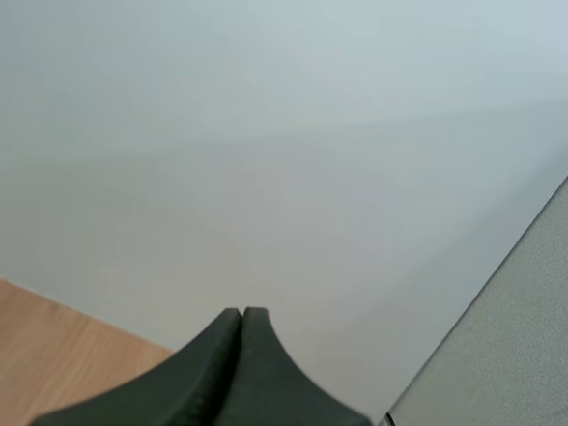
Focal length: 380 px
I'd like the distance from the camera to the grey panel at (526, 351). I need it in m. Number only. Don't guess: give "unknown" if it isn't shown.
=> 0.47
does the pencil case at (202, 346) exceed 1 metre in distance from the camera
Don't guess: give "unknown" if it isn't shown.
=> unknown
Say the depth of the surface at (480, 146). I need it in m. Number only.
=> 0.50
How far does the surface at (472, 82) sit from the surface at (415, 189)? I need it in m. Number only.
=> 0.15
